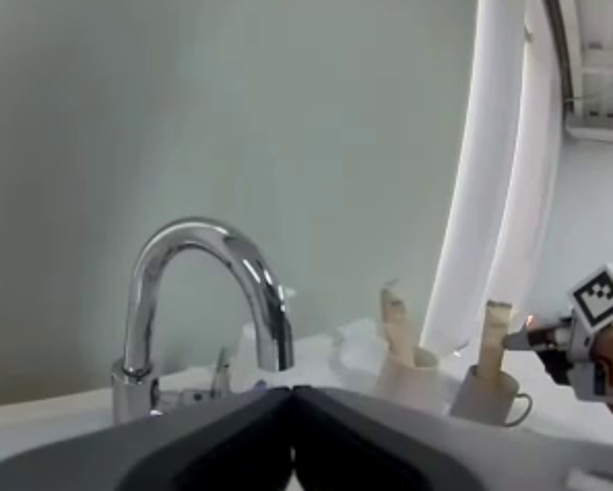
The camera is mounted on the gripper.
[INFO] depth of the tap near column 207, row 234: 0.193 m
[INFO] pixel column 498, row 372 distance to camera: 0.419 m
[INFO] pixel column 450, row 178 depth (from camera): 1.238 m
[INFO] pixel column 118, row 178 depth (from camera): 0.378 m
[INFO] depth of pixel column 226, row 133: 0.481 m
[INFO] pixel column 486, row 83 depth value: 1.213 m
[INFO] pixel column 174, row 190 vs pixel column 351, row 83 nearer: pixel column 174, row 190
